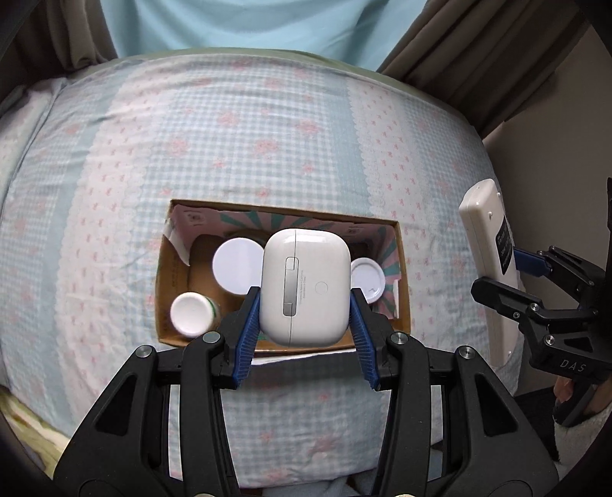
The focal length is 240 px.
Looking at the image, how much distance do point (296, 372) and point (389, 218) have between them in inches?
12.80

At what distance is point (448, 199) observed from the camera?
500 millimetres

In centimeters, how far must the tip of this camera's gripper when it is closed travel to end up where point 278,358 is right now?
14.4

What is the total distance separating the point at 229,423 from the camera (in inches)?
10.00

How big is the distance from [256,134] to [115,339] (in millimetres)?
448

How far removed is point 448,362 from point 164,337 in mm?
261

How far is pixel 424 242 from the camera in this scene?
1.473 ft

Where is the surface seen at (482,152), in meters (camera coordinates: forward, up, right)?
(0.630, 0.301, 0.635)

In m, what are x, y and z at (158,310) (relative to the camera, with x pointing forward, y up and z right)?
(0.212, -0.082, -0.162)

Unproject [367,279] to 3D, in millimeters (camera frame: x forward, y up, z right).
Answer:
(329, -63, 90)

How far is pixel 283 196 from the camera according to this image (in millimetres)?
398

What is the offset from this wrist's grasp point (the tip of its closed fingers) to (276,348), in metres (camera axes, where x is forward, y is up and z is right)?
(0.101, -0.087, -0.031)

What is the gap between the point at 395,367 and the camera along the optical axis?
0.067 metres

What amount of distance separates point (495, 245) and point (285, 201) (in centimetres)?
32.8

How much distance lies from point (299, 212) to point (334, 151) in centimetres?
22.3

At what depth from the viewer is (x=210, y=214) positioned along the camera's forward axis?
28.0cm

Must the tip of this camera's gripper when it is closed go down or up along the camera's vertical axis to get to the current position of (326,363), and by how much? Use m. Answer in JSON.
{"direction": "down", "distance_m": 0.161}

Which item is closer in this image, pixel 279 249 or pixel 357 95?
pixel 279 249

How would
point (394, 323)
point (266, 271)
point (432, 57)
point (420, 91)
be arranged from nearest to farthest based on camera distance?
point (266, 271), point (394, 323), point (432, 57), point (420, 91)

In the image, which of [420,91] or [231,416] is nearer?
[231,416]

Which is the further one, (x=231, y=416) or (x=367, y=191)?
(x=367, y=191)

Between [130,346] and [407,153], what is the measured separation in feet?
2.237

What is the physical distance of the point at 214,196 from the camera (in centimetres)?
36.5

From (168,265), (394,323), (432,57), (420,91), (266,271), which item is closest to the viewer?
(266,271)

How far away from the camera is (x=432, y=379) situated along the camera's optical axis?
2.54 inches

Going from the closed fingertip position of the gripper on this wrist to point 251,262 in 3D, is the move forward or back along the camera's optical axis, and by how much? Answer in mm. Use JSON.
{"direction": "forward", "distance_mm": 142}

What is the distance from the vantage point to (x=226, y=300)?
0.319m
